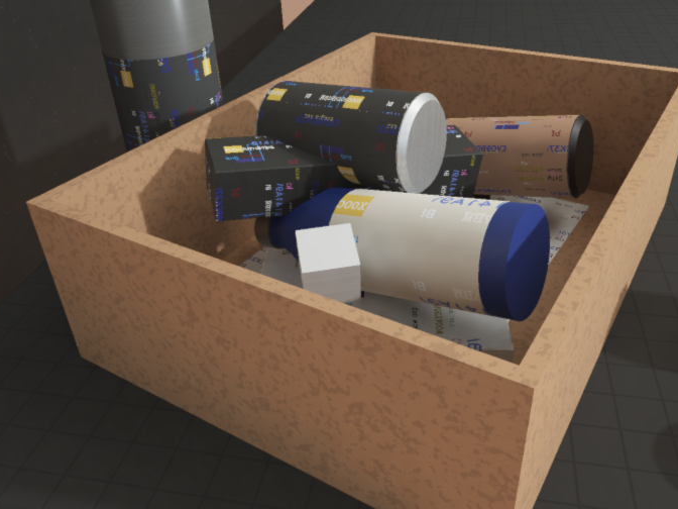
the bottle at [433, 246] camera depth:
35 centimeters
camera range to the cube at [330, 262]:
35 centimeters
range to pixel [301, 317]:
29 centimeters
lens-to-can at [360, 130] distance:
41 centimeters
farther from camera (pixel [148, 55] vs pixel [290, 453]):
pixel [148, 55]
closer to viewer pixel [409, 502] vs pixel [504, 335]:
pixel [409, 502]
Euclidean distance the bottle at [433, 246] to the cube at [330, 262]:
6 centimeters
